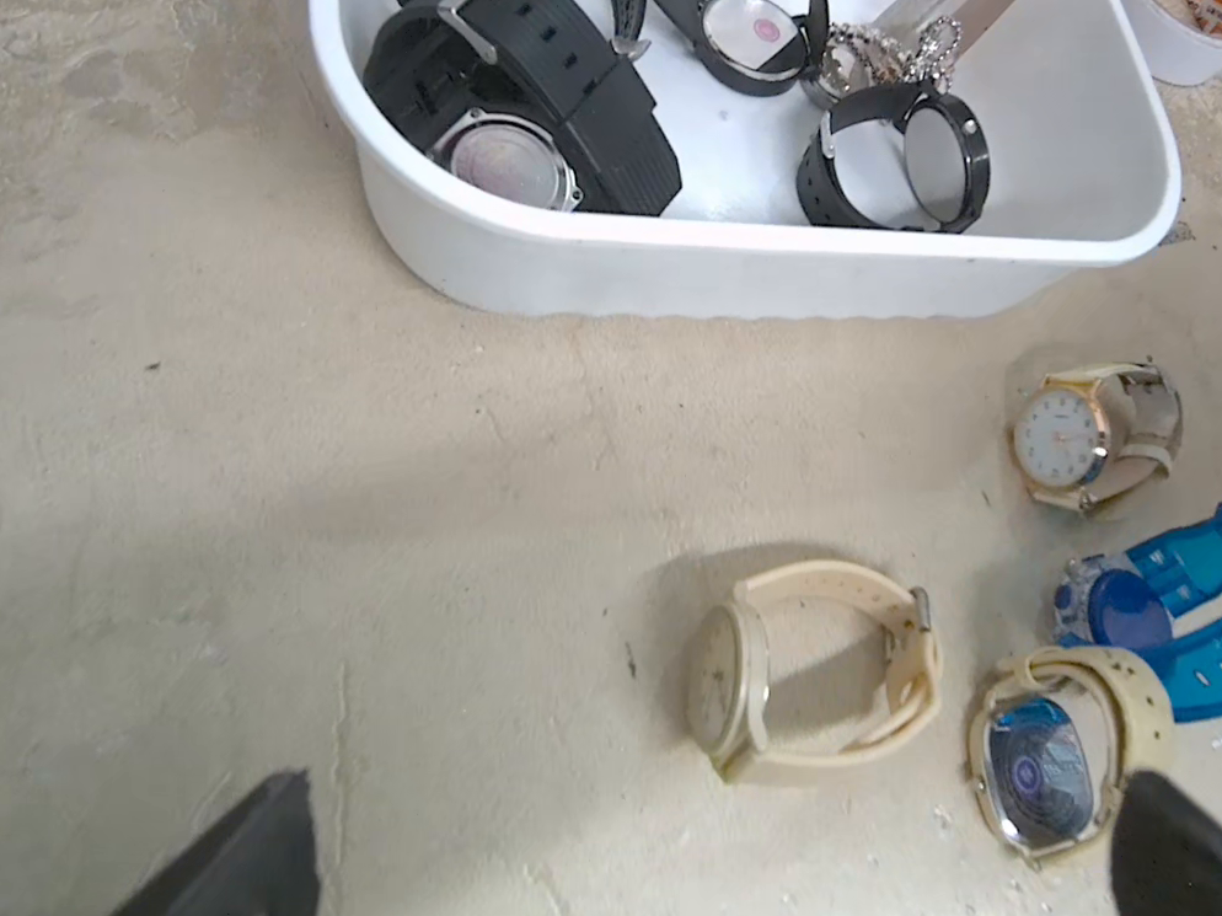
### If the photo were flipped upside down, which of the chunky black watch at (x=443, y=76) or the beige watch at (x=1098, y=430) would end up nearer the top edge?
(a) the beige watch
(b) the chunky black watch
a

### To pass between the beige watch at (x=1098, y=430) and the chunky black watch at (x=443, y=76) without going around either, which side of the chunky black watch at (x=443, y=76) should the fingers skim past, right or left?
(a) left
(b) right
b

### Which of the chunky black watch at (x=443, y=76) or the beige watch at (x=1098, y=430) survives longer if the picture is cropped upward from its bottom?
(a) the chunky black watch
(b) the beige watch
a

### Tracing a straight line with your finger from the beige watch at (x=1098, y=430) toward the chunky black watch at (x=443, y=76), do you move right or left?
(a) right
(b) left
b

